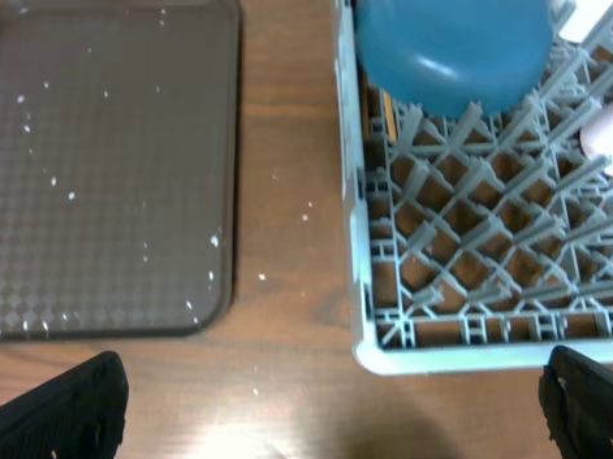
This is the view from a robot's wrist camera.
Could you estimate how far the light blue bowl @ <453, 52> is from the fingertips of the gripper?
[A] 53.8cm
[B] 14.6cm
[C] 34.8cm
[D] 22.6cm
C
Quick one: depth of the brown tray @ <86, 252>?
[A] 78.3cm
[B] 23.4cm
[C] 42.8cm
C
am i left of the brown tray @ <86, 252>
[A] No
[B] Yes
A
